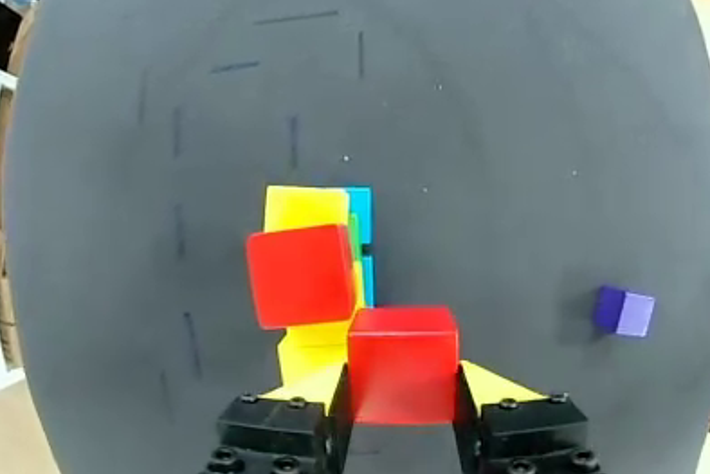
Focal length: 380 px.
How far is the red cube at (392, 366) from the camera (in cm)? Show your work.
Actual span ~ 3.2 cm
Edges: (347, 369), (459, 364)
Span in pixels = sqrt((459 - 347)**2 + (369 - 364)**2) = 112 px
Distance = focal length * actual span / span in pixels = 380 * 3.2 / 112 = 10.9 cm
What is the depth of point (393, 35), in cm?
23.4
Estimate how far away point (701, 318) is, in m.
0.255
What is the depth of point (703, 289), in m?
0.255
